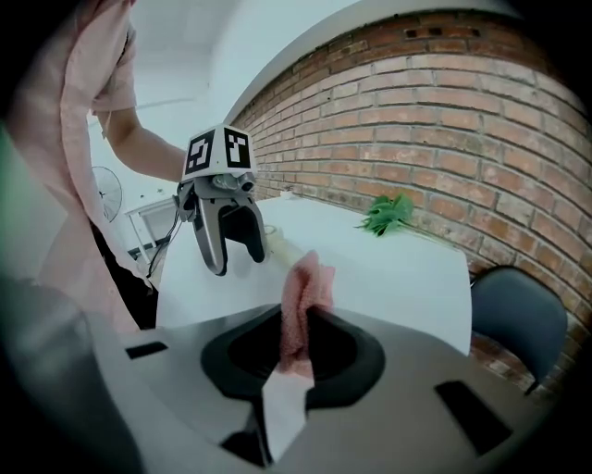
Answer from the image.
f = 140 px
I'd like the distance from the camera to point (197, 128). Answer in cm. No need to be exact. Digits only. 148
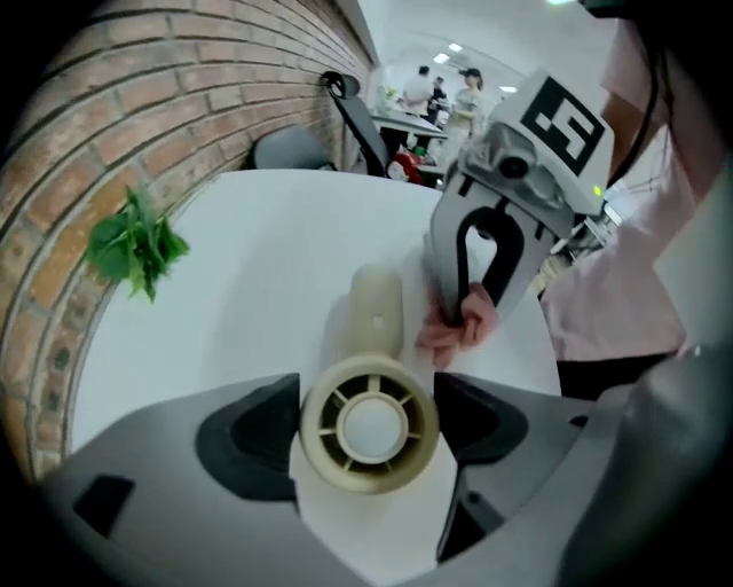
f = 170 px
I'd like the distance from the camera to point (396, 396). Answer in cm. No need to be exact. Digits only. 9
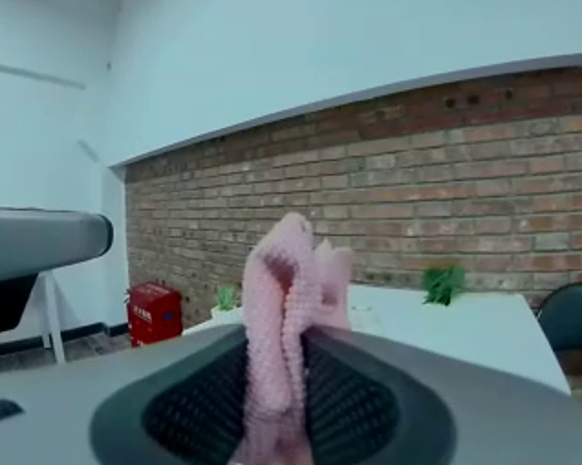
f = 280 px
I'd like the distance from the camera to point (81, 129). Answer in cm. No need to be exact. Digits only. 178
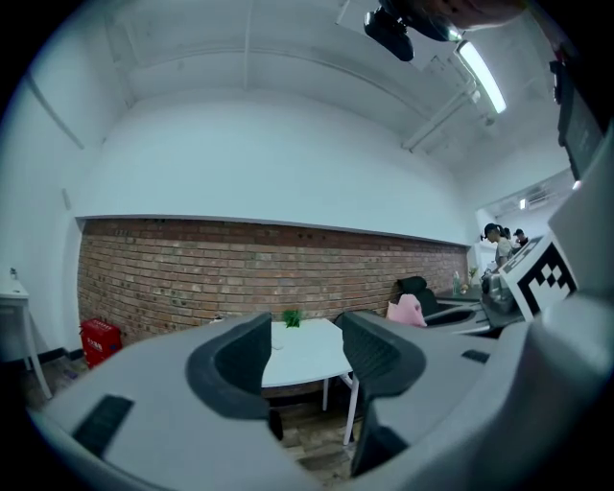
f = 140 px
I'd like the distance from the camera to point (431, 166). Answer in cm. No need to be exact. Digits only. 177
